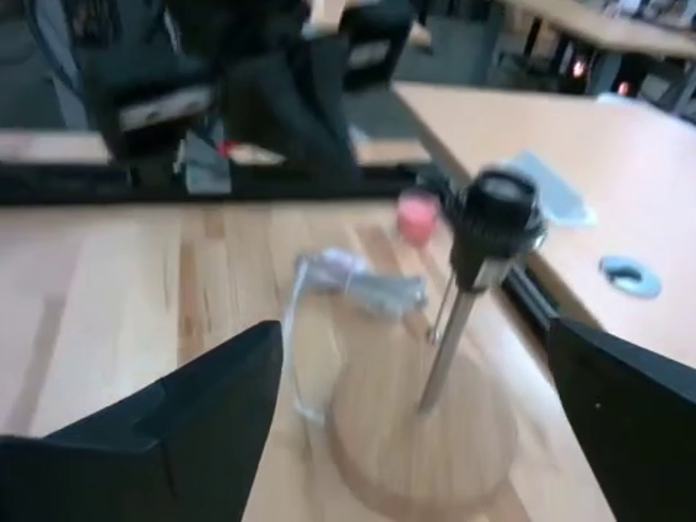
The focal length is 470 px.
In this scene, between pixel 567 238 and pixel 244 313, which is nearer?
pixel 244 313

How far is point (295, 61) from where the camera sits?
253 millimetres

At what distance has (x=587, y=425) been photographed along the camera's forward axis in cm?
8.8

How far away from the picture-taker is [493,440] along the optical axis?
1.102ft

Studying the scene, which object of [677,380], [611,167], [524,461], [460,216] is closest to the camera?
[677,380]

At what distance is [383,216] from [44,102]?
234.8 cm

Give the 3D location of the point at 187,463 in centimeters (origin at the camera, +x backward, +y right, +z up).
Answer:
(-6.4, -2.1, -2.7)

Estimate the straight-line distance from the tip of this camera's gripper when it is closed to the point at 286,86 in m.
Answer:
0.182

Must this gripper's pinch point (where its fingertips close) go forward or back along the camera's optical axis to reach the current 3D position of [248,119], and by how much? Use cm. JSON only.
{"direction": "forward", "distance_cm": 14.3}

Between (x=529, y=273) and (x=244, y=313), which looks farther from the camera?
(x=529, y=273)

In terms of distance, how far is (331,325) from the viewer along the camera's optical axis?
17.90 inches

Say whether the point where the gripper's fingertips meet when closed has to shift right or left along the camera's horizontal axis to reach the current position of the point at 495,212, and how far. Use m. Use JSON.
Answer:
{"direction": "right", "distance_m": 0.054}

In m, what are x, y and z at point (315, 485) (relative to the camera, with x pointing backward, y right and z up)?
(-0.331, -0.022, -0.156)

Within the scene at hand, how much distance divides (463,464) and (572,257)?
0.362m

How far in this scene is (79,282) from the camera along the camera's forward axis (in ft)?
1.522

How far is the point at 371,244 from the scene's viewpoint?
56.8cm

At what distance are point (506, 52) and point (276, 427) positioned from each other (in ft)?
12.593

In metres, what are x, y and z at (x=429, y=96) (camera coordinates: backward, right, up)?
(-1.048, 0.185, 0.370)

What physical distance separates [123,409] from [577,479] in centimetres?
38.5

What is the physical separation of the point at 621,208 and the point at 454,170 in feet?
0.889

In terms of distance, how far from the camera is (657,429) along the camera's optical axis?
6.9 centimetres

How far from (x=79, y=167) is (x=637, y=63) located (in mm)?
3015

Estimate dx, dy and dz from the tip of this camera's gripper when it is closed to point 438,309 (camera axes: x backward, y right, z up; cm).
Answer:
(-38.0, 7.7, -3.2)

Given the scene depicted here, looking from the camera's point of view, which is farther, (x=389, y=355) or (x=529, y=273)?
(x=529, y=273)

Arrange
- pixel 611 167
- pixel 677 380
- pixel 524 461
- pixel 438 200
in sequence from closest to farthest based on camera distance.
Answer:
pixel 677 380 → pixel 524 461 → pixel 438 200 → pixel 611 167

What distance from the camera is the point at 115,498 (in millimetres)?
50

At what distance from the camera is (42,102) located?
7.567 feet
